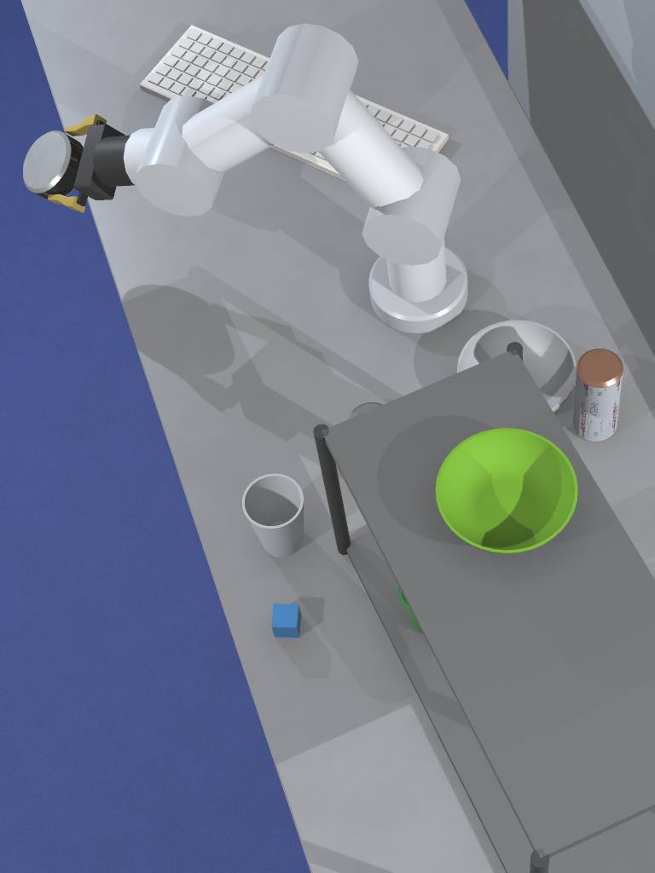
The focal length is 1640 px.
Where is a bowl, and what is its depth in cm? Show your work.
Location: (507, 490)
Opposite edges: (436, 491), (577, 491)
Span in pixels = 577 - 436 = 141 px
Real span ≈ 13.9 cm
Distance from the camera = focal length * real span / span in pixels = 1640 * 13.9 / 141 = 161.7 cm
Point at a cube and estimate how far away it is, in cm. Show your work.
Location: (286, 621)
Opposite edges: (286, 604), (286, 637)
Span in pixels = 637 - 604 = 33 px
Real span ≈ 3.9 cm
Distance from the camera = focal length * real span / span in pixels = 1640 * 3.9 / 33 = 193.8 cm
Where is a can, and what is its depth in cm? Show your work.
Location: (52, 164)
Opposite edges: (43, 197), (59, 131)
Span in pixels = sqrt((59 - 43)^2 + (197 - 131)^2) = 68 px
Real span ≈ 8.5 cm
Distance from the camera = focal length * real span / span in pixels = 1640 * 8.5 / 68 = 205.0 cm
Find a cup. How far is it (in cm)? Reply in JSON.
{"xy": [275, 509], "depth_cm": 194.7}
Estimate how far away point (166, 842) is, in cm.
263.6
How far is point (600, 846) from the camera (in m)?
1.726
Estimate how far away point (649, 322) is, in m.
2.770
